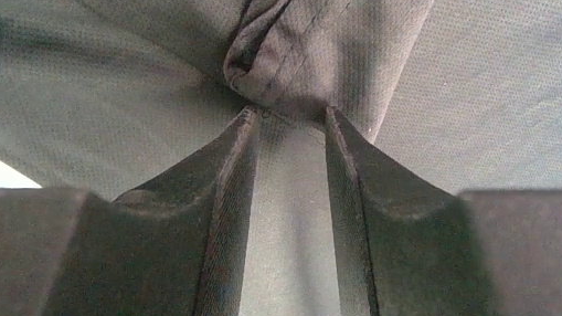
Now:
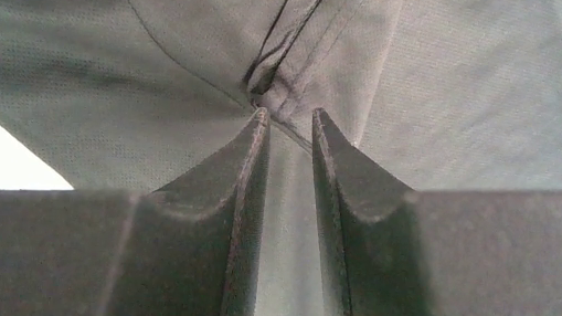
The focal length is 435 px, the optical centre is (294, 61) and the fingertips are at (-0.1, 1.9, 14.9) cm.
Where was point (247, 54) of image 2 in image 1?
[223, 15]
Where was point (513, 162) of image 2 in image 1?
out of view
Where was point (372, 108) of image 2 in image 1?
[401, 81]
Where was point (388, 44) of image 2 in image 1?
[430, 1]
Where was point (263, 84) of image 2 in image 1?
[247, 55]
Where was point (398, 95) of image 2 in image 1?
[437, 65]
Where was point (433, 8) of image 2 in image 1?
out of view
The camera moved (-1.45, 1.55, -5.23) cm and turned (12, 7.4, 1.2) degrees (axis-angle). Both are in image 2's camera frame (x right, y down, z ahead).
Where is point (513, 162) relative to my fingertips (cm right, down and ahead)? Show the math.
In image 1: out of view, so can't triangulate
Estimated depth ≈ 25.1 cm
Right of the camera ≈ 12.8 cm
Down from the camera ≈ 5.9 cm
From the fingertips = (right, down, depth) - fingertips = (12.8, 5.9, 25.1) - (-0.1, 1.9, 14.9) = (12.9, 4.0, 10.2) cm
Between the fingers? no
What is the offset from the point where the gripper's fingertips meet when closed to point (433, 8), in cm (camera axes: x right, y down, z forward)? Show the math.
In image 1: out of view, so can't triangulate
Estimated depth ≈ 20.2 cm
Right of the camera = (x - centre x) × depth / focal length = (433 - 294) × 20.2 / 435 = 6.5 cm
Down from the camera = (y - centre y) × depth / focal length = (8 - 61) × 20.2 / 435 = -2.5 cm
From the fingertips = (right, down, depth) - fingertips = (6.5, -2.5, 20.2) - (-0.1, 1.9, 14.9) = (6.6, -4.4, 5.3) cm
Between the fingers? no
